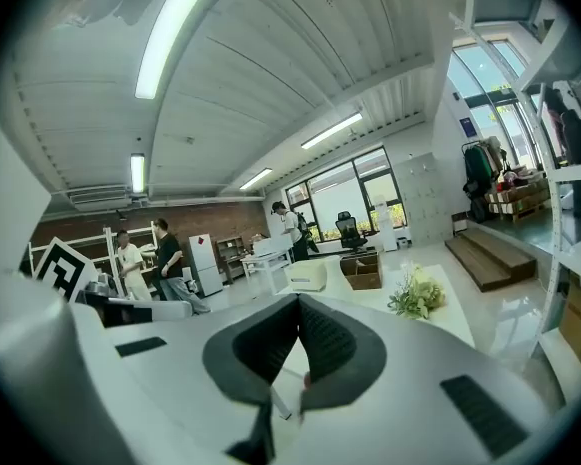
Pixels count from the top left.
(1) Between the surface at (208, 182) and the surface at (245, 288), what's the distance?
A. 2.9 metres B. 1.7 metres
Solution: A
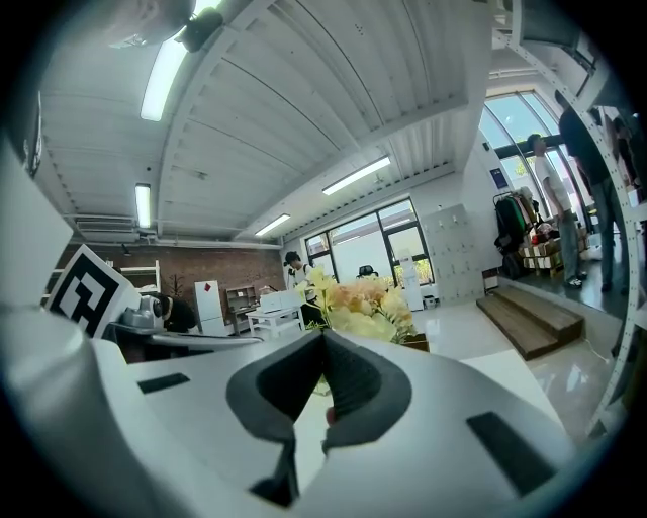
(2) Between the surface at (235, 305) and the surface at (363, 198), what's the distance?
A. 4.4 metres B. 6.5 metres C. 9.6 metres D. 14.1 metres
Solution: A
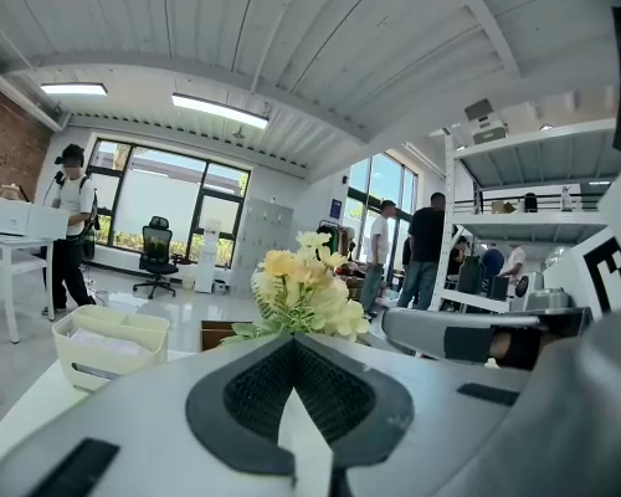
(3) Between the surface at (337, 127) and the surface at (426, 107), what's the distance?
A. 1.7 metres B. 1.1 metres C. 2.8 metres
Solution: B
